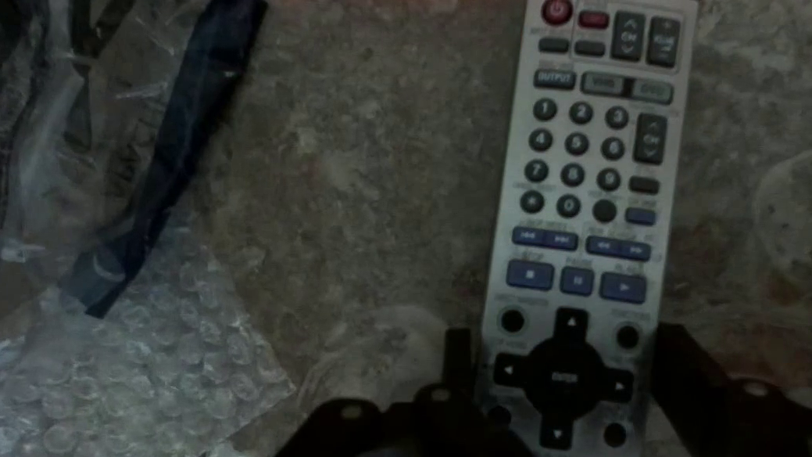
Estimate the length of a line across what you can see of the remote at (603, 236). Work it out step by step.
Physical size ≈ 4.9 cm
Opposite edges: (496, 222), (668, 245)
Size in the image = √((668 − 496)² + (245 − 222)²) = 174 px
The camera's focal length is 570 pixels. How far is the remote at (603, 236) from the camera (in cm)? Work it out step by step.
Depth = focal length × physical size ÷ size in the image = 570 × 4.9 ÷ 174 = 16.1 cm
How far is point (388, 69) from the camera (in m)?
0.190
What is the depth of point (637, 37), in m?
0.167
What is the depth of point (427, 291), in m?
0.187
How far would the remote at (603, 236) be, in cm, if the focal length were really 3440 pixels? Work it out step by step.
Depth = focal length × physical size ÷ size in the image = 3440 × 4.9 ÷ 174 = 96.9 cm
